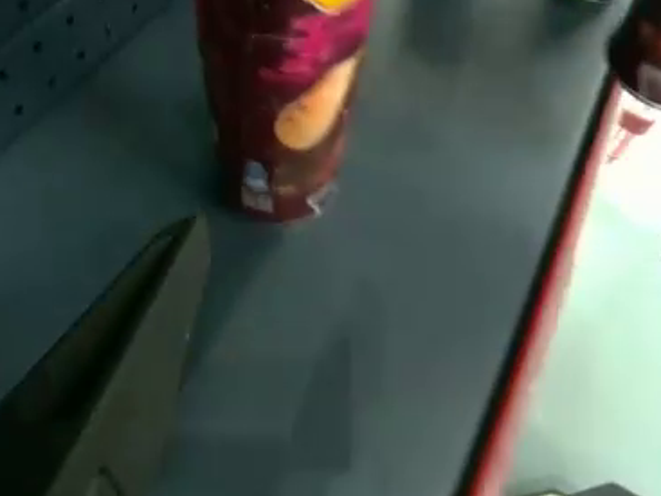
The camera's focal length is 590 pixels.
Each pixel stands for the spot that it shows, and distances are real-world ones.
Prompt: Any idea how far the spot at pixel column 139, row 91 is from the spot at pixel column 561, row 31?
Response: approx. 29.8 cm

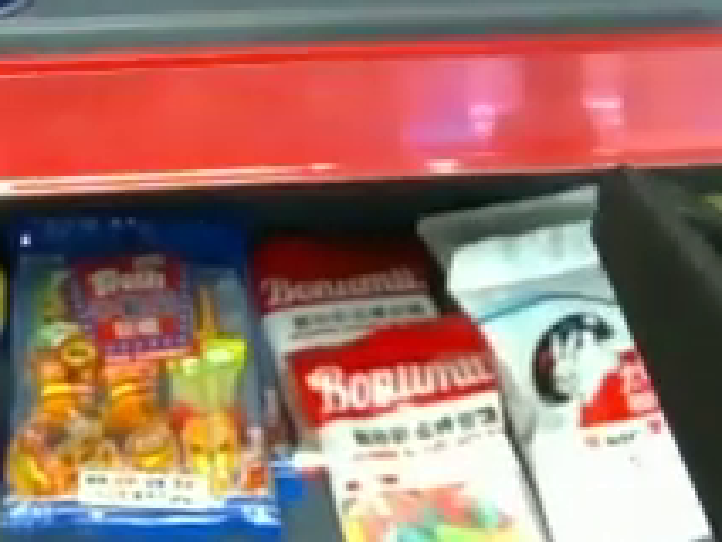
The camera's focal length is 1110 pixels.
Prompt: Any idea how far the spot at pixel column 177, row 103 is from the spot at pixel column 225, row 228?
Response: approx. 45.5 cm

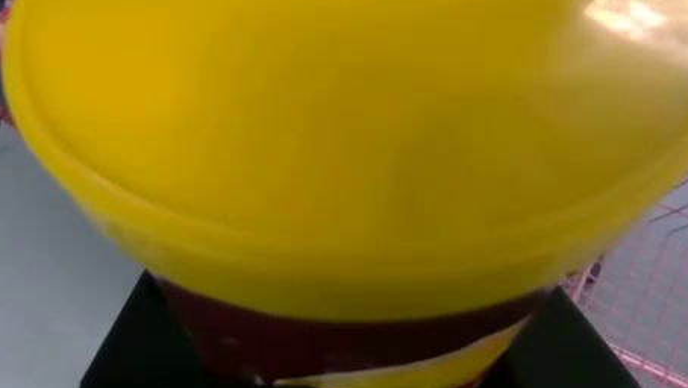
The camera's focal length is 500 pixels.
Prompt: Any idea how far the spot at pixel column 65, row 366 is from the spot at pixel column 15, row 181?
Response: approx. 54.9 cm

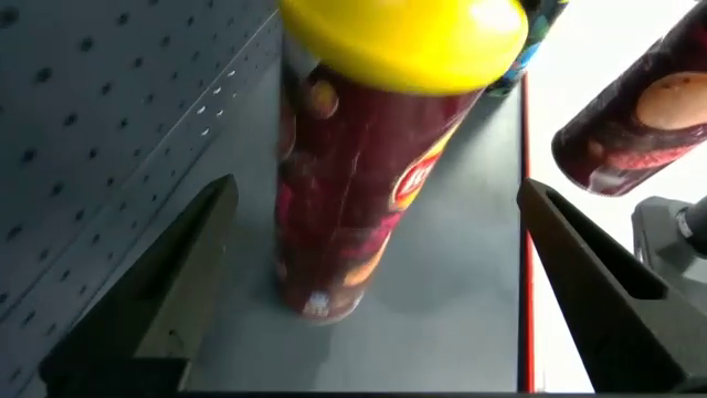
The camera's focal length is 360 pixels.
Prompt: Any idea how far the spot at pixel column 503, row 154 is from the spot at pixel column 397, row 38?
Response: approx. 32.0 cm

